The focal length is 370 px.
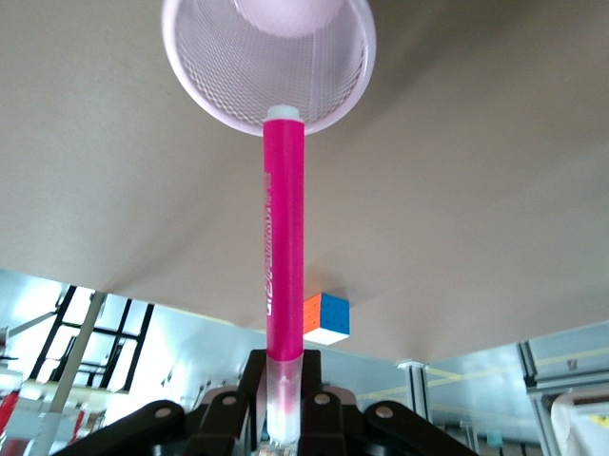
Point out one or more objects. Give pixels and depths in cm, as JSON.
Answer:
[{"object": "pink marker", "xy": [283, 256], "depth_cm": 13.1}, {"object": "pink cup", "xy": [268, 62], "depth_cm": 20.7}]

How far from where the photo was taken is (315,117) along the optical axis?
0.611 ft

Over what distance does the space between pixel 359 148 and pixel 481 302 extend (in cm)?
41.8

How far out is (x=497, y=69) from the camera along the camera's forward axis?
10.04 inches

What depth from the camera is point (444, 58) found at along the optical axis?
0.25 m

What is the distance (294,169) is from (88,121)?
25.8cm

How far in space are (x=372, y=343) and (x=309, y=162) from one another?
0.58 meters

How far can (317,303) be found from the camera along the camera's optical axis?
1.882ft

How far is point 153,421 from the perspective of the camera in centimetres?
10.5

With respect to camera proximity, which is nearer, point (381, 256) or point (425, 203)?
point (425, 203)

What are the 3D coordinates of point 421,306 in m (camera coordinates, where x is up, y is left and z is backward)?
(-0.126, -0.192, -0.622)

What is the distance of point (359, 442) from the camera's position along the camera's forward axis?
10.6 centimetres

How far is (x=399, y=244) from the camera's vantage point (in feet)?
1.49

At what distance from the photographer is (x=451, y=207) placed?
388 mm

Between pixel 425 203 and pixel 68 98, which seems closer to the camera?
pixel 68 98

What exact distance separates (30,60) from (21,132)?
8.3 cm

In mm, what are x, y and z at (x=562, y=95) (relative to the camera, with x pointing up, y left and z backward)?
(102, -190, -271)

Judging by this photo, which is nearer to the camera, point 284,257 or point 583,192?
point 284,257
